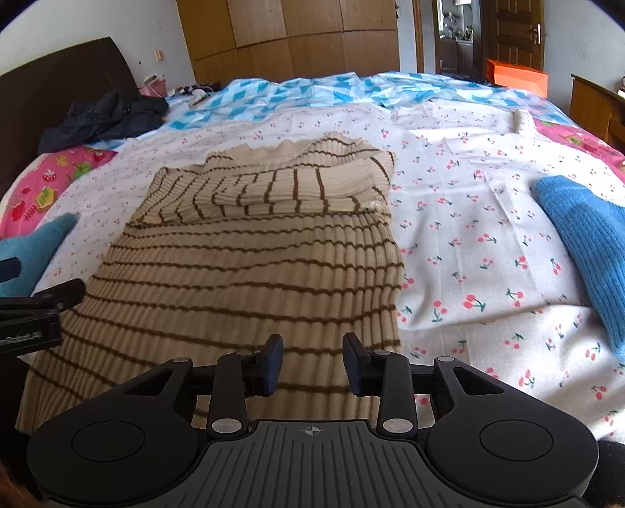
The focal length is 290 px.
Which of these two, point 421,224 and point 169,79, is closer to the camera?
point 421,224

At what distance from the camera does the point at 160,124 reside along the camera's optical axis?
0.810m

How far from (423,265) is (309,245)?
0.336 feet

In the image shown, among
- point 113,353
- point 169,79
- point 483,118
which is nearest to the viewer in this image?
point 113,353

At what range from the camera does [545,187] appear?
0.254m

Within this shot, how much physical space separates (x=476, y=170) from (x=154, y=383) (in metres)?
0.373

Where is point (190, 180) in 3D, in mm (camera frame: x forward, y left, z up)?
(372, 172, 127)

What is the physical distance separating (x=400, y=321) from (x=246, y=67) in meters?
2.391

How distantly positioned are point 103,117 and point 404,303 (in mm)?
996

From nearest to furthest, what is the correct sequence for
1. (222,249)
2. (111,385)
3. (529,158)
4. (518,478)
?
(518,478) < (111,385) < (222,249) < (529,158)

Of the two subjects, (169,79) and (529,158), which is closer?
(529,158)

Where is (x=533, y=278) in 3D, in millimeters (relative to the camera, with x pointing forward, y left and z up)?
(193, -185, -6)

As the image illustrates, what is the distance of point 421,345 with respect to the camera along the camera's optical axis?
196 millimetres

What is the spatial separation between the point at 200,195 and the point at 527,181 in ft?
1.359

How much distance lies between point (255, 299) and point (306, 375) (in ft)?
0.244

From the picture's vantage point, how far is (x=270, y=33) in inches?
64.69

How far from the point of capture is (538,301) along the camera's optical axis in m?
0.176

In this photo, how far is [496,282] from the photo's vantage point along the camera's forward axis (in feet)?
0.656

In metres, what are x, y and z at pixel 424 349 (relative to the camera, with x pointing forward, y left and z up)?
(0.192, -0.080, -0.057)

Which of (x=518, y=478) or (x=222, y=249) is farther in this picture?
(x=222, y=249)

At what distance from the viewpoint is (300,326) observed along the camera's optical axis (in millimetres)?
206

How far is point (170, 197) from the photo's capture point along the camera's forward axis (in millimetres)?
361

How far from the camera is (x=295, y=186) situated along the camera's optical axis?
1.033 feet
